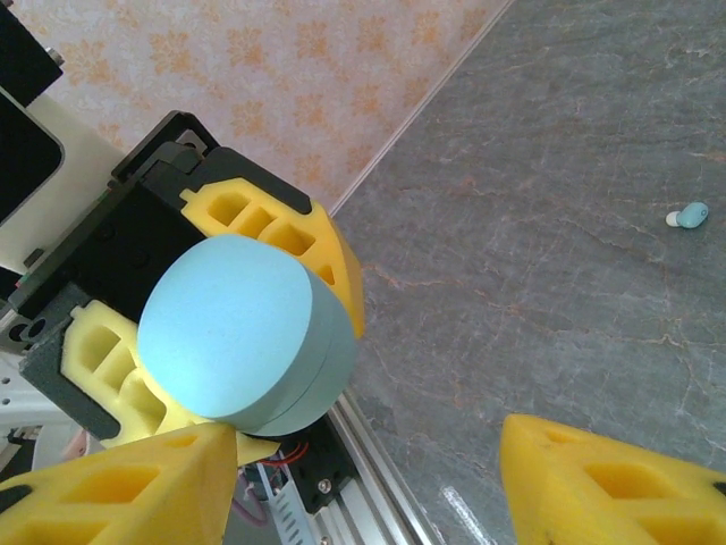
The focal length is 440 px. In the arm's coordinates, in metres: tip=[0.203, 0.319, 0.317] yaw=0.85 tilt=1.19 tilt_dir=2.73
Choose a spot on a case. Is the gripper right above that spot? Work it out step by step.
Case: pixel (233, 329)
Going straight down, the gripper lands at: (650, 536)
Offset right in the image: about -0.014 m
Offset up in the image: about 0.018 m
Image right, in the arm's axes = (cos(yaw), sin(yaw)) = (cos(0.85), sin(0.85)) = (0.660, 0.751)
Image up, in the arm's axes = (-sin(yaw), cos(yaw)) = (-0.751, 0.660)
Move = offset right * image right + offset up * image up = -0.014 * (0.660, 0.751) + 0.018 * (-0.751, 0.660) = (-0.023, 0.001) m
Goal = tip + move = (0.203, 0.319) + (-0.023, 0.001) = (0.180, 0.320) m
Length of the move = sqrt((-0.023)^2 + 0.001^2) = 0.023 m
Lined up (within 0.02 m)? 0.023 >= 0.02, so no
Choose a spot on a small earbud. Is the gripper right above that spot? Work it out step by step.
Small earbud: pixel (687, 215)
Going straight down, the gripper lands at: (650, 536)
Offset right in the image: about 0.103 m
Offset up in the image: about 0.210 m
Image right, in the arm's axes = (cos(yaw), sin(yaw)) = (cos(0.85), sin(0.85)) = (0.660, 0.751)
Image up, in the arm's axes = (-sin(yaw), cos(yaw)) = (-0.751, 0.660)
Move = offset right * image right + offset up * image up = 0.103 * (0.660, 0.751) + 0.210 * (-0.751, 0.660) = (-0.090, 0.216) m
Goal = tip + move = (0.203, 0.319) + (-0.090, 0.216) = (0.113, 0.535) m
Length of the move = sqrt((-0.090)^2 + 0.216^2) = 0.234 m
Lined up (within 0.02 m)? 0.234 >= 0.02, so no
